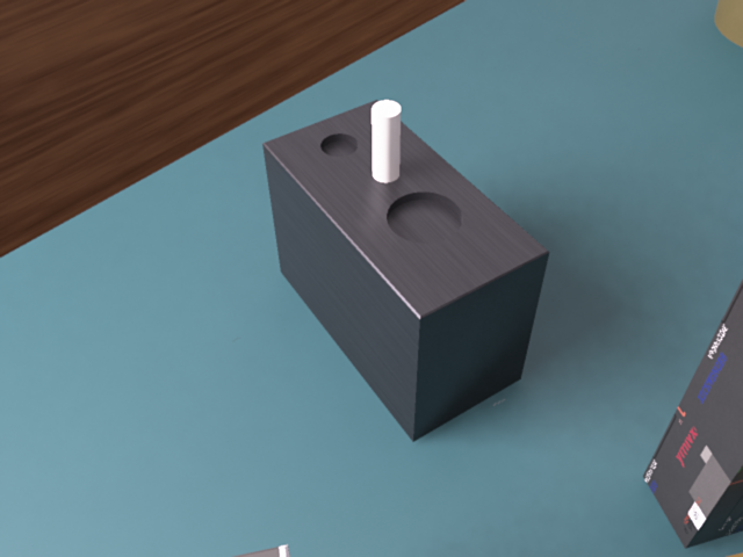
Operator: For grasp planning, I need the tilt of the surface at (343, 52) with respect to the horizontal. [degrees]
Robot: 90°
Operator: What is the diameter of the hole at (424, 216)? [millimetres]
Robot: 26 mm
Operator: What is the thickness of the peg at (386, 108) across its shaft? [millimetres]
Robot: 9 mm
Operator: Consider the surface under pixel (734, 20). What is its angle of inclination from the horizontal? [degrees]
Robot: 86°
